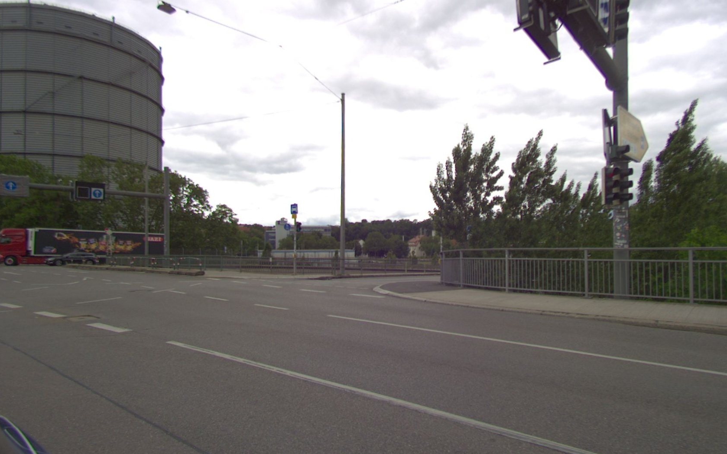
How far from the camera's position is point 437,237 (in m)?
17.7

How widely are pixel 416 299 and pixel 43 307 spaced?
33.5 ft

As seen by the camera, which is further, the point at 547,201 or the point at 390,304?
the point at 547,201

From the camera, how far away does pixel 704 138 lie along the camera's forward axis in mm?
19469

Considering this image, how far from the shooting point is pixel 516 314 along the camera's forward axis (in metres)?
9.57

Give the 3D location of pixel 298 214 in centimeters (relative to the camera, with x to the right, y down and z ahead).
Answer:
(-382, -73, 2576)

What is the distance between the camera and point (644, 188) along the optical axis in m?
20.5

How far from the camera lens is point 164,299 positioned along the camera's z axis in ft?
44.7

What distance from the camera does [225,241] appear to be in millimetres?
74370

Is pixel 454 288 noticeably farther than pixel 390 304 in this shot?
Yes

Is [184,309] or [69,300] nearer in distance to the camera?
[184,309]

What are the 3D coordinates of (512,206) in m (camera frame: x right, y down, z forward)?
(7.21, -0.97, 20.67)

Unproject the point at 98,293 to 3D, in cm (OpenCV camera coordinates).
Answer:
(-947, 232, 1564)

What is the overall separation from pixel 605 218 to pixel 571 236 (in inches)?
196

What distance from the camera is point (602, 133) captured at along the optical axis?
10402 mm

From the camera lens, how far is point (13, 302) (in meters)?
13.1

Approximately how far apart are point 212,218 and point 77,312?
5812 centimetres

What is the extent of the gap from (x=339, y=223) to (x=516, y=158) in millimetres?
12045

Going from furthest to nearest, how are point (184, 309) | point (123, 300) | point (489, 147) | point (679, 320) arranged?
point (489, 147) > point (123, 300) > point (184, 309) > point (679, 320)

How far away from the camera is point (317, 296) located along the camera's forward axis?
13.9 m

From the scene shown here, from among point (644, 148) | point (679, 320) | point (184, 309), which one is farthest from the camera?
point (644, 148)

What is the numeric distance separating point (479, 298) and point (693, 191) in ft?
44.6

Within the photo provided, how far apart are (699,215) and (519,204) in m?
7.65
